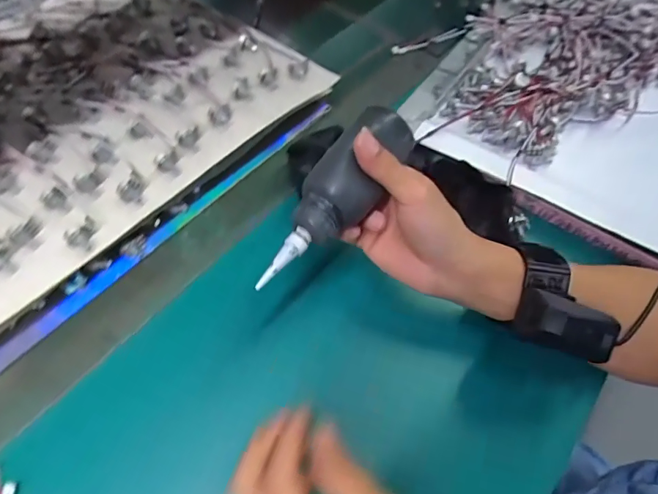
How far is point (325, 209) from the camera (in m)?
0.280
